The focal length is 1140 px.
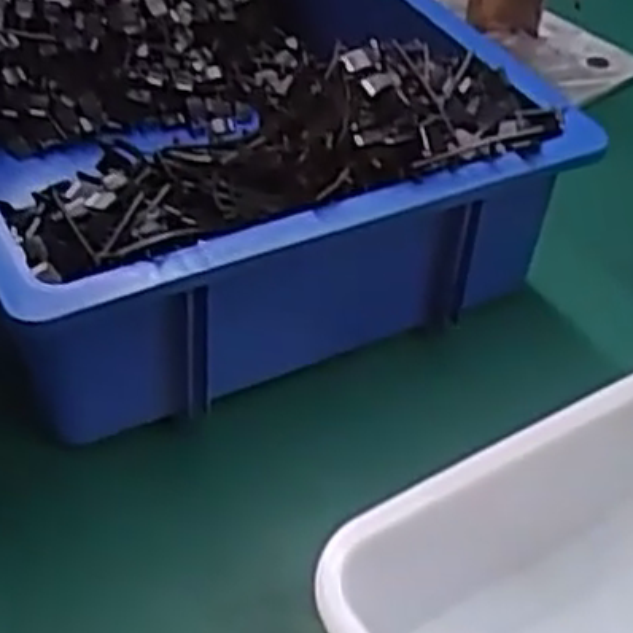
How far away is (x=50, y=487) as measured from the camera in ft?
1.790

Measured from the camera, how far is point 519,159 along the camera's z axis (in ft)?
1.864

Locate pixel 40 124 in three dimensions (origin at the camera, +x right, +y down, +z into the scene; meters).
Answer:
(-0.179, -0.125, 0.736)

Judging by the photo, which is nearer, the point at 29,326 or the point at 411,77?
the point at 29,326

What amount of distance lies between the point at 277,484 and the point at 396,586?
0.109m

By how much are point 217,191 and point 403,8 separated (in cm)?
23.2

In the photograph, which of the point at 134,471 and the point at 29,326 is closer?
the point at 29,326

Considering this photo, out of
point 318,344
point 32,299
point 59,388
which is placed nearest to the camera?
point 32,299

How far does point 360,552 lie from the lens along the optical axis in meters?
0.457

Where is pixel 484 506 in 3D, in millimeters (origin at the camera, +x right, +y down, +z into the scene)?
(71, 81, 493)

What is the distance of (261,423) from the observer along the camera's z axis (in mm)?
584

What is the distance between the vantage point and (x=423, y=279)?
1.921ft

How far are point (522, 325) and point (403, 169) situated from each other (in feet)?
0.495

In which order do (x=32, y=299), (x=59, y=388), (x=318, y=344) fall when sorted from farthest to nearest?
(x=318, y=344) → (x=59, y=388) → (x=32, y=299)

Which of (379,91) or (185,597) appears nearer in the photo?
(185,597)

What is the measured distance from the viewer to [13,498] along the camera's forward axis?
21.18 inches

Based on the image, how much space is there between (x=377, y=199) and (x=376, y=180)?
14mm

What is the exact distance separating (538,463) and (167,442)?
18.1 cm

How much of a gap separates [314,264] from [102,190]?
0.362 ft

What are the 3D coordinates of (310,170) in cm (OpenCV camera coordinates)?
(-0.3, -7.1, 55.4)

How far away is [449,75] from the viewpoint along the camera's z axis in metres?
0.601

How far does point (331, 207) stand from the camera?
530 millimetres

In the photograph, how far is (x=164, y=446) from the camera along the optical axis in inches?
22.26
